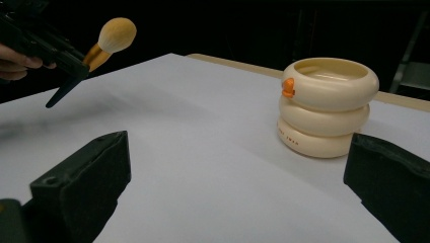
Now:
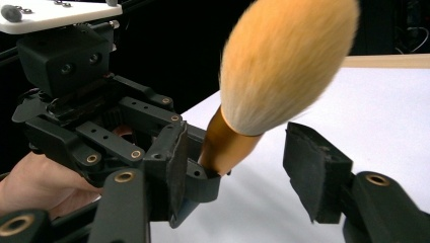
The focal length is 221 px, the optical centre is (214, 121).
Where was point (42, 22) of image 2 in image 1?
out of view
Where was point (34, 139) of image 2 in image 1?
moved
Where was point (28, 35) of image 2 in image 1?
out of view
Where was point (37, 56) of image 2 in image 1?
out of view
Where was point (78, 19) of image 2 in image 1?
out of view
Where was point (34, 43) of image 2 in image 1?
out of view
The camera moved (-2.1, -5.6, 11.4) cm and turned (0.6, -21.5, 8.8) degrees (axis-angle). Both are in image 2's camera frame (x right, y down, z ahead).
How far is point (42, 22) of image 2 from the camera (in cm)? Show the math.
In image 1: out of view, so can't triangulate
Depth by eye ≈ 10.5 cm
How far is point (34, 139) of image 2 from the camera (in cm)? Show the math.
In image 1: it moved, so can't triangulate
Depth by eye ≈ 13.1 cm
